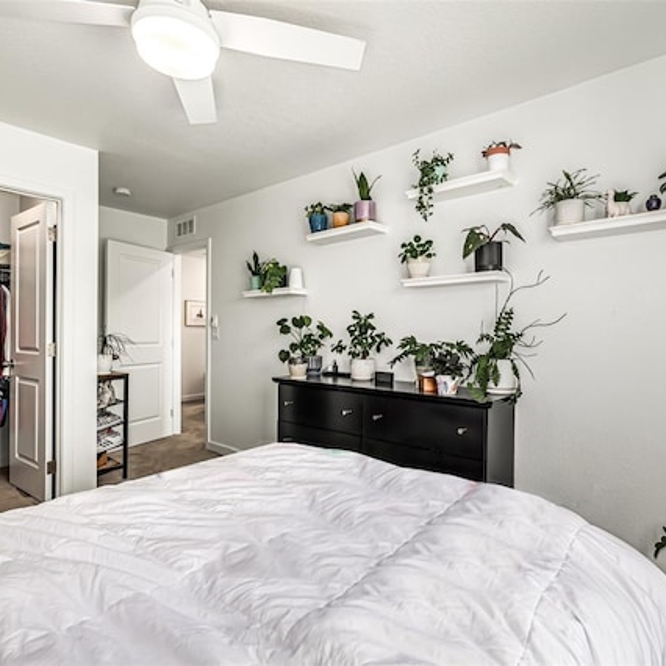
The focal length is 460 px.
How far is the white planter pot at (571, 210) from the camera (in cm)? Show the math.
Edges: (554, 211), (585, 211)
Physical size ≈ 15.4 cm
Size in pixels = 585 - 554 = 31 px
Depth = focal length * physical size / size in pixels = 460 * 15.4 / 31 = 228.5 cm
